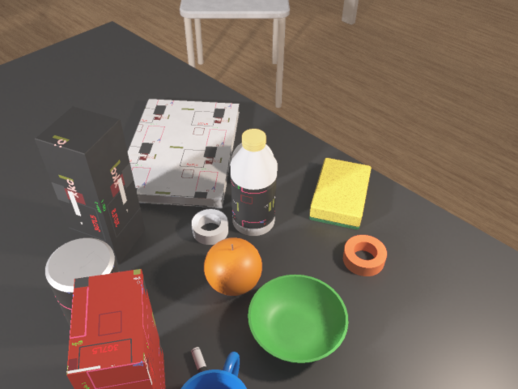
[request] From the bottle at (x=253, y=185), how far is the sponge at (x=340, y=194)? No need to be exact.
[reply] 16 cm
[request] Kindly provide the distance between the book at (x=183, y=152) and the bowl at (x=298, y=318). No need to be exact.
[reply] 34 cm
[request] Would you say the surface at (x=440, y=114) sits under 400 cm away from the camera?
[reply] Yep
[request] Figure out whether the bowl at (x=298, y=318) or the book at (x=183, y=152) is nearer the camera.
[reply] The bowl
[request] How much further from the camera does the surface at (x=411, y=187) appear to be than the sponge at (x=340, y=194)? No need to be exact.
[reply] 122 cm
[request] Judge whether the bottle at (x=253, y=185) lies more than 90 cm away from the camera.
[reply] Nope
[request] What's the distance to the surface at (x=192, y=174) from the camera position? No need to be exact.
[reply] 79 cm
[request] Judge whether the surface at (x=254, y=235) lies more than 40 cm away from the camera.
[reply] Yep
